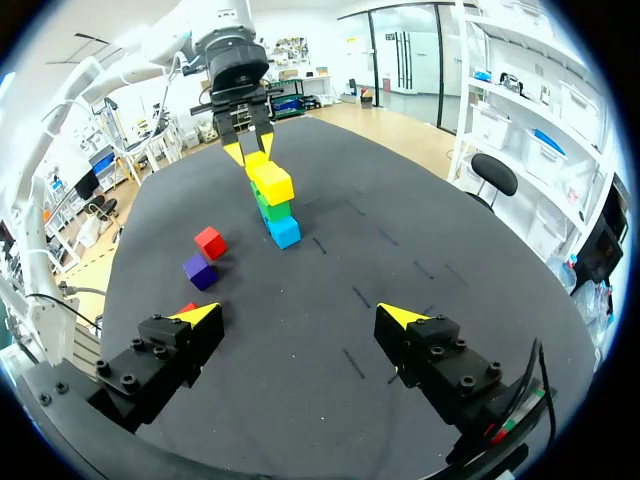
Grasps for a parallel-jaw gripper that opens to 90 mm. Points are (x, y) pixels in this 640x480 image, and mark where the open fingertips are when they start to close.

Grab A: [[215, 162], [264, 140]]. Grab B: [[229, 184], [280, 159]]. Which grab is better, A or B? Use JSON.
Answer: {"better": "B", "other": "slips"}

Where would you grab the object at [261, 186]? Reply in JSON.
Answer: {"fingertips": [[245, 197], [302, 187]]}

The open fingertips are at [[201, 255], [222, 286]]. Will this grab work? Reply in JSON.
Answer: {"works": false, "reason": "blocked"}

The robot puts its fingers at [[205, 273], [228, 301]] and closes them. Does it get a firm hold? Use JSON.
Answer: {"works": false, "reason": "finger_hits_object"}

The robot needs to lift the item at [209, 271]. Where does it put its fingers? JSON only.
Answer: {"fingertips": [[188, 286], [218, 264]]}

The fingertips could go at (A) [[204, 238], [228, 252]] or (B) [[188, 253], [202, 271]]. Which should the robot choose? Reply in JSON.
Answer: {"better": "A", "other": "misses"}

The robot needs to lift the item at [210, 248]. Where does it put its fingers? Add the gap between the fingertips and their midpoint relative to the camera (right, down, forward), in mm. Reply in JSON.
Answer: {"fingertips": [[199, 258], [224, 236]], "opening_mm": 50, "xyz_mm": [-135, 20, 283]}

